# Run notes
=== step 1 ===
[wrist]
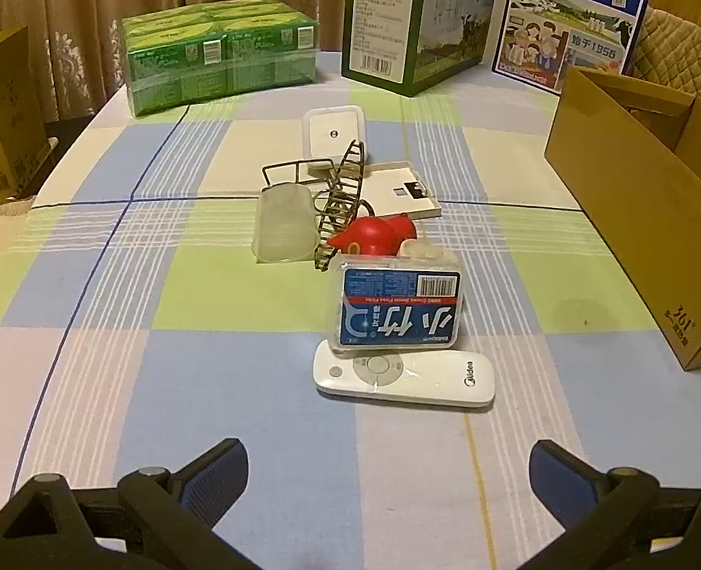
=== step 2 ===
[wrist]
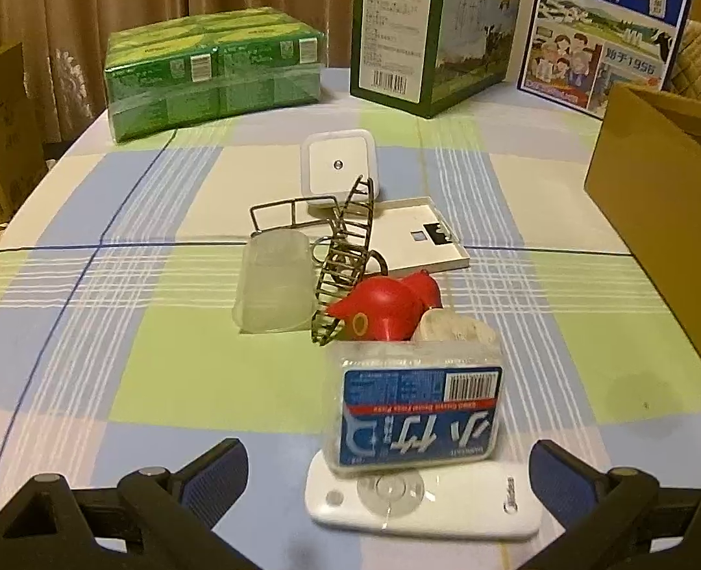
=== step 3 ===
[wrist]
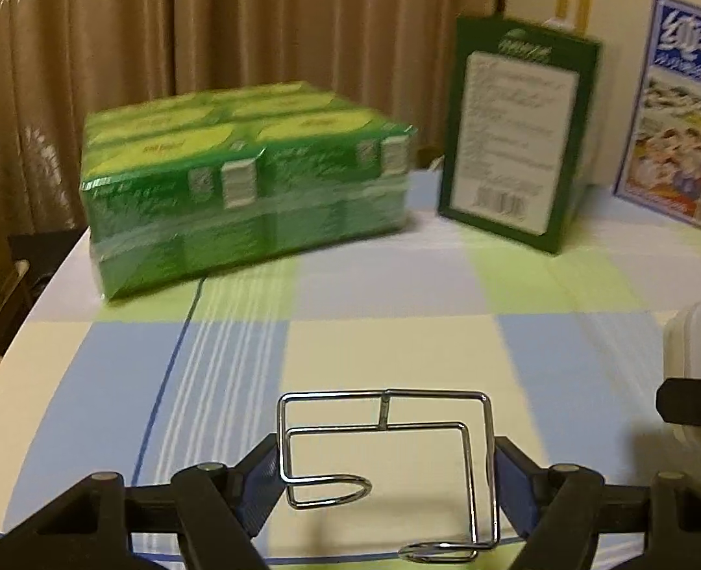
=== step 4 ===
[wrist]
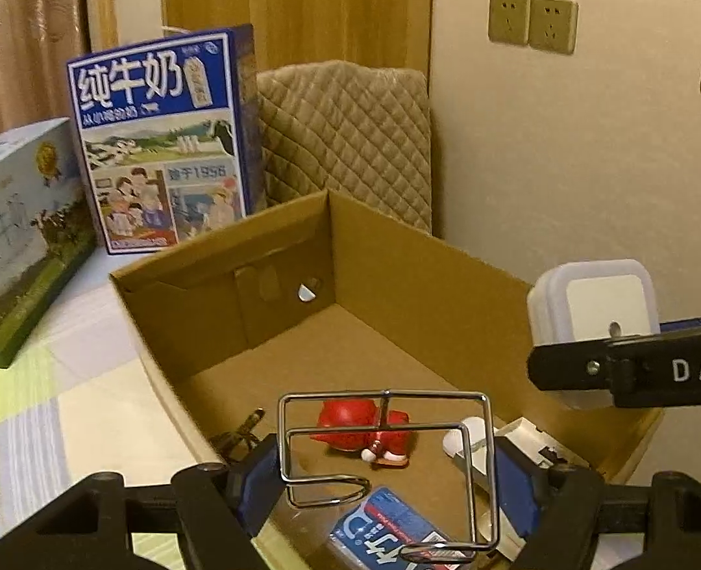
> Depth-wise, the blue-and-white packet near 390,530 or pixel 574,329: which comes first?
Pixel 574,329
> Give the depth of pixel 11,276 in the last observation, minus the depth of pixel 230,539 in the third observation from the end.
244 mm
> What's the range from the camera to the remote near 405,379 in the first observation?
Approx. 299 mm
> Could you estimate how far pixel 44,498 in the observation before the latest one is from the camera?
Approx. 198 mm
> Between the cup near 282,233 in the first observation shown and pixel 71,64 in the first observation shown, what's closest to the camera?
The cup near 282,233 in the first observation shown
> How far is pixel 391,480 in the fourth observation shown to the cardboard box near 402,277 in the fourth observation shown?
Approx. 165 mm
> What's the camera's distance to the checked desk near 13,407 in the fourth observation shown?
Approx. 390 mm
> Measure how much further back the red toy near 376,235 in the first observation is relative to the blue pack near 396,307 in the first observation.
Approx. 63 mm
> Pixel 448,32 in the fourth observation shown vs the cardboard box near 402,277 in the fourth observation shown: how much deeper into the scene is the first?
Approx. 409 mm
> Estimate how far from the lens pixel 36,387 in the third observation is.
Approx. 261 mm
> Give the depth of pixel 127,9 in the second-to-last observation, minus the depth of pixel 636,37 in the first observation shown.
487 mm
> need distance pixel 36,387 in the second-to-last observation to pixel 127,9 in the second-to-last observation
Approx. 1230 mm
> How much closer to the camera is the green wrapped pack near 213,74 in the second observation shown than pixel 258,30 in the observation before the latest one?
636 mm
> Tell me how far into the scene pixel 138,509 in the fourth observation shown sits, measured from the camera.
Approx. 83 mm
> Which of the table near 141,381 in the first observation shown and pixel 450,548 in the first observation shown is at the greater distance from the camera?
The table near 141,381 in the first observation shown
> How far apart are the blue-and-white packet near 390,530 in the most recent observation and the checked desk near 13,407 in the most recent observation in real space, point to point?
Approx. 388 mm
